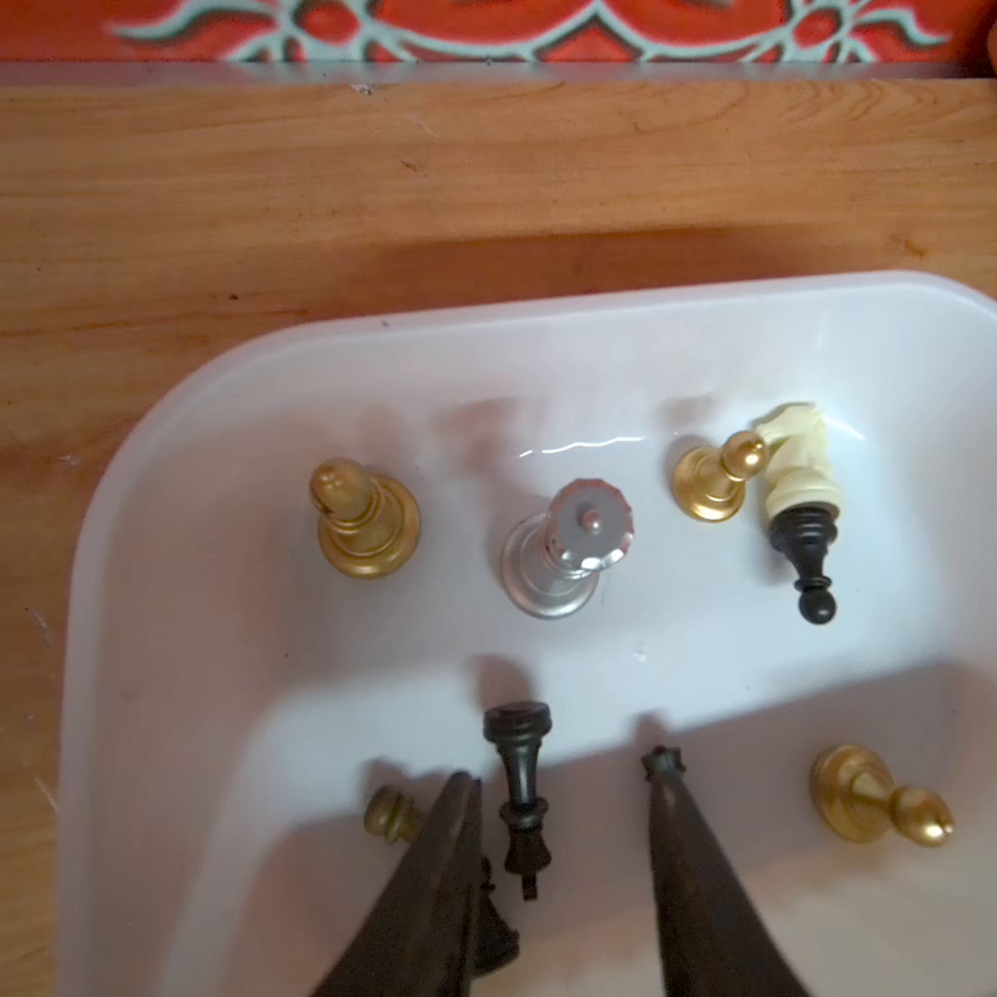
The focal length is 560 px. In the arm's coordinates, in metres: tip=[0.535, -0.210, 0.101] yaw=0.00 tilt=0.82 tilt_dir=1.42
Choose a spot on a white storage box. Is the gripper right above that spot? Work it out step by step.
White storage box: pixel (703, 344)
Spot straight below the gripper: (527, 758)
Error right in the image ≈ 0.044 m
Error up in the image ≈ 0.102 m
Image right, in the arm's axes = (cos(yaw), sin(yaw)) = (cos(0.00), sin(0.00)) = (1.000, 0.000)
Image up, in the arm's axes = (-sin(yaw), cos(yaw)) = (0.000, 1.000)
Move = error right × image right + error up × image up = 0.044 × (1.000, 0.000) + 0.102 × (0.000, 1.000) = (0.044, 0.102) m
Target = tip + move = (0.535, -0.210) + (0.044, 0.102) = (0.579, -0.108) m
Length of the move = √(0.044² + 0.102²) = 0.111 m
Lined up (within 0.02 m)? 0.111 ≥ 0.02, so no
